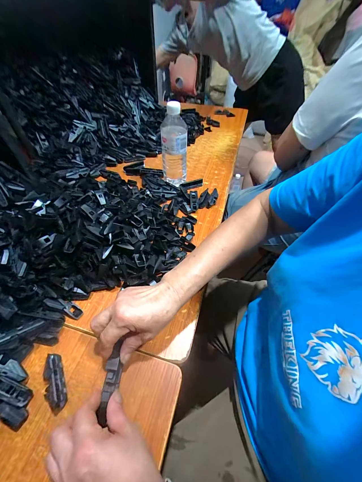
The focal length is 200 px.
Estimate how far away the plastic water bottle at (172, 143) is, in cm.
54.8
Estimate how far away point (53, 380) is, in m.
0.278
